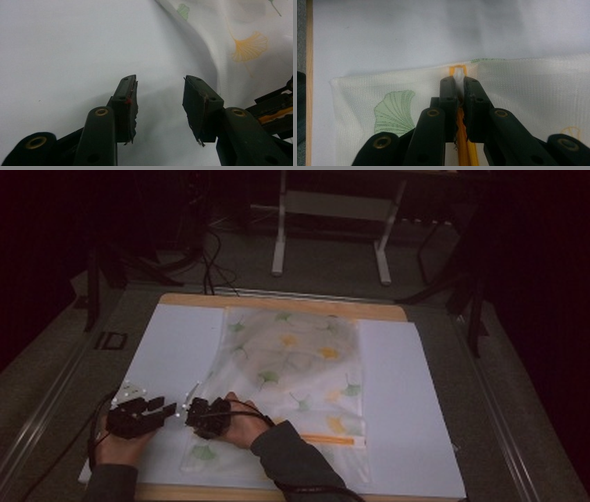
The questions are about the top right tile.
the point at column 452, row 7 distance from viewpoint - 13 cm.
range to the point at column 375, row 130 - 12 cm.
the point at column 448, row 108 distance to camera - 7 cm.
